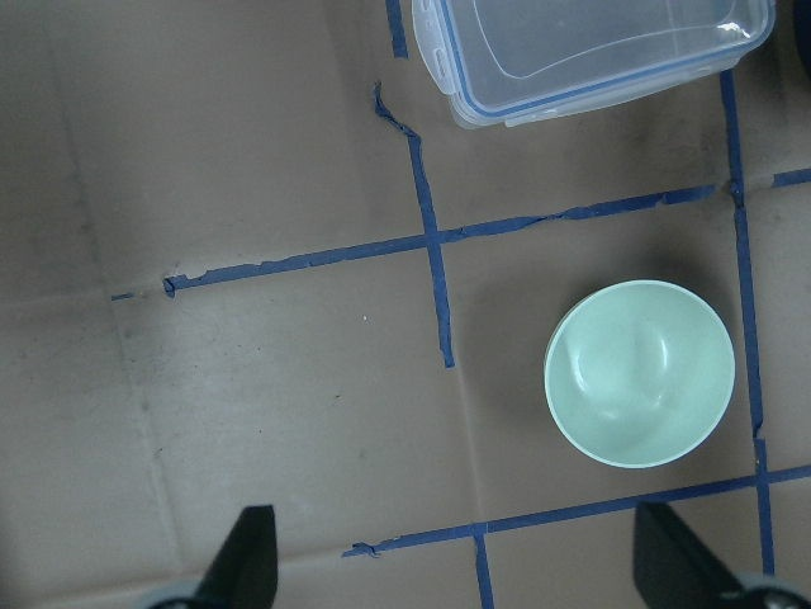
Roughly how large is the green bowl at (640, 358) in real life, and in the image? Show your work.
Physical size ~ 13.1 cm
Edge pixels: (545, 374), (734, 374)
Size in the image = 734 - 545 = 189 px
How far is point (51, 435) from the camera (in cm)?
46.1
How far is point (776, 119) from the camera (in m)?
0.443
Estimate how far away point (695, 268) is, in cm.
45.7
